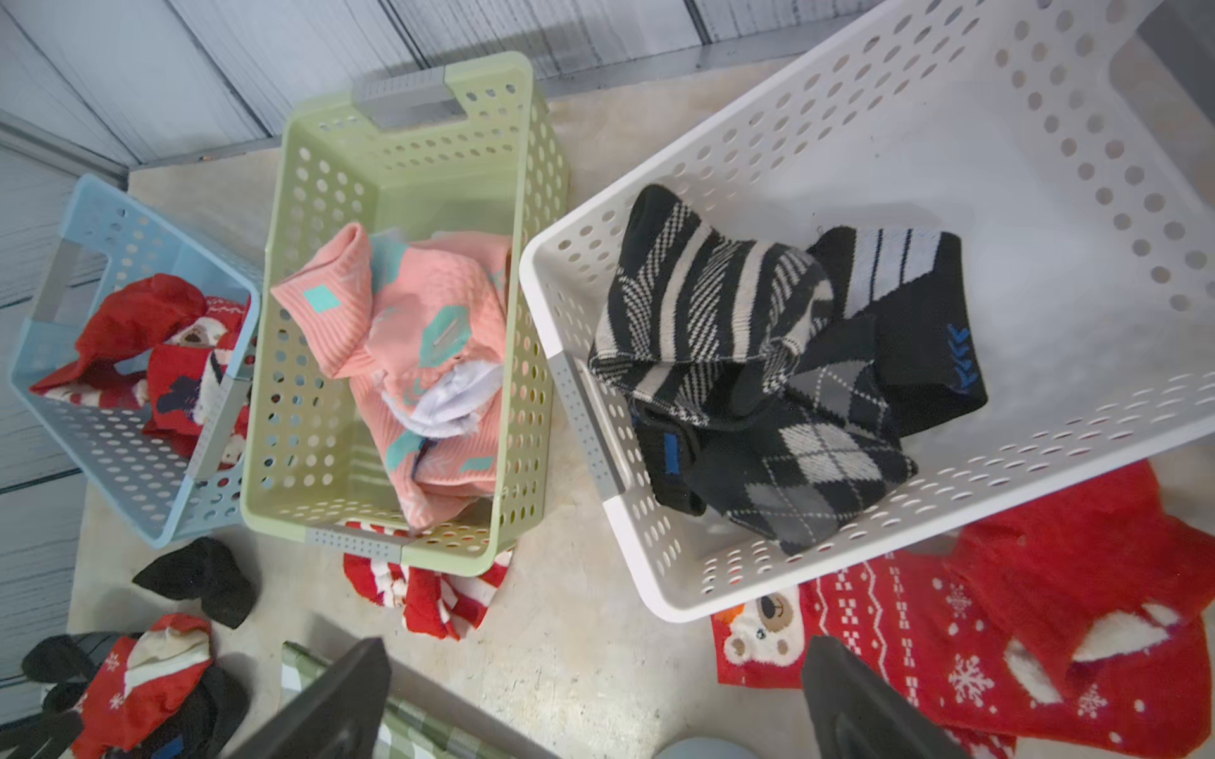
Input: I'd like the real length of the black sock at (192, 573), please.
Output: The real-world length of the black sock at (192, 573) comes to approximately 96 mm.
Input: Would you mind estimating how wide the black sock at (192, 573) is?
Output: For the black sock at (192, 573), the width is 61 mm.
